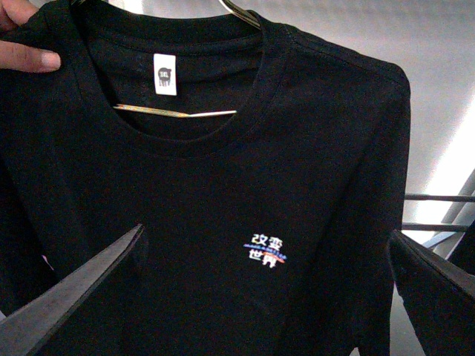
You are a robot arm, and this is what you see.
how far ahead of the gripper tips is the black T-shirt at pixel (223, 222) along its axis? It's 0.174 metres.
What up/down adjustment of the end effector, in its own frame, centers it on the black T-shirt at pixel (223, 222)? The gripper should go 0.129 metres down.
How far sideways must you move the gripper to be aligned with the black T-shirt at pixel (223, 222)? That's 0.025 metres to the left.
